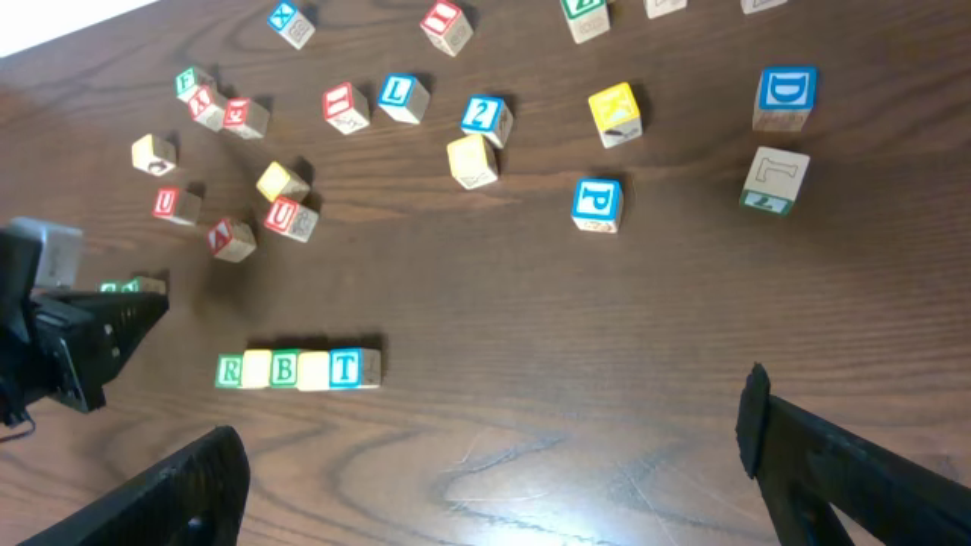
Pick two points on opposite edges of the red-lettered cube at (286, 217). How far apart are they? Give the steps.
Physical span: about 3.9 cm
Opposite edges: (270, 210), (312, 228)
Span in pixels = sqrt((312 - 270)^2 + (228 - 210)^2) = 46 px
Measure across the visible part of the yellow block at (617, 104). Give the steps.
Physical span: about 2.9 cm
Opposite edges: (594, 115), (633, 98)
Span in pixels = sqrt((633 - 594)^2 + (115 - 98)^2) = 43 px
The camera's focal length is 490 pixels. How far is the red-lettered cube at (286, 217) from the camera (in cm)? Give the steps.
Depth = focal length * physical span / span in pixels = 490 * 3.9 / 46 = 41.5 cm
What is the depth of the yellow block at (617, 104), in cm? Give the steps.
Depth = focal length * physical span / span in pixels = 490 * 2.9 / 43 = 33.0 cm
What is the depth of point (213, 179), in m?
0.53
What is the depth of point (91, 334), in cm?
33.5
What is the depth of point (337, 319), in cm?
43.4
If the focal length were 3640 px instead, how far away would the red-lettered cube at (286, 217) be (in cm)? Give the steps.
Depth = focal length * physical span / span in pixels = 3640 * 3.9 / 46 = 308.6 cm
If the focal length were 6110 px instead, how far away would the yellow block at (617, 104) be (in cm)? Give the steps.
Depth = focal length * physical span / span in pixels = 6110 * 2.9 / 43 = 412.1 cm
